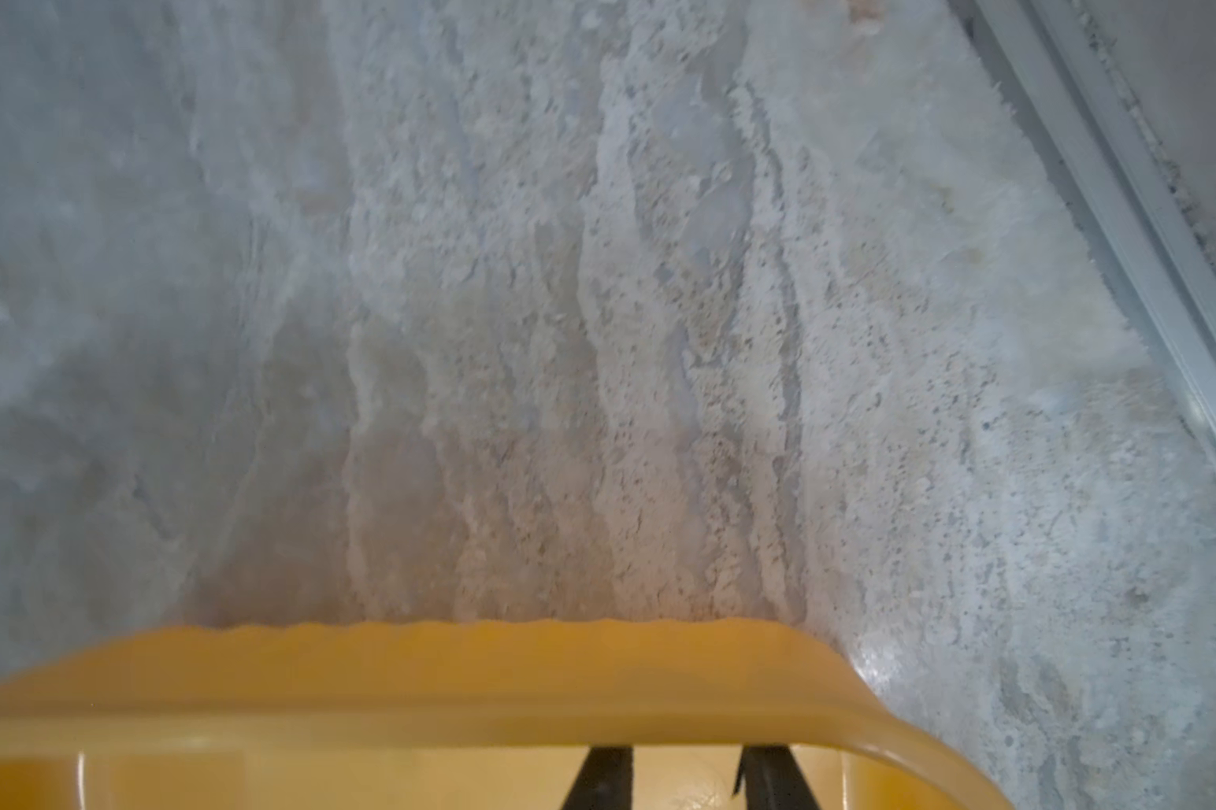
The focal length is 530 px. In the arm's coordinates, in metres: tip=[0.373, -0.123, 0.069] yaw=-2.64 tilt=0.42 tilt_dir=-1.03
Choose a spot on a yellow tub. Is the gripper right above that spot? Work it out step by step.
Yellow tub: at (81, 773)
Where the gripper would land: (684, 627)
Gap right in the picture ≈ -0.165 m
Gap up in the picture ≈ -0.035 m
Picture right, in the arm's axes = (cos(yaw), sin(yaw)) = (cos(-2.64), sin(-2.64)) = (-0.877, -0.481)
Picture up, in the arm's axes = (-sin(yaw), cos(yaw)) = (0.481, -0.877)
Move = gap right × picture right + gap up × picture up = -0.165 × (-0.877, -0.481) + (-0.035) × (0.481, -0.877) = (0.128, 0.110) m
Target = tip + move = (0.373, -0.123) + (0.128, 0.110) = (0.501, -0.013) m
Length of the move = √(0.128² + 0.110²) = 0.169 m
Lined up (within 0.02 m)? 0.169 ≥ 0.02, so no
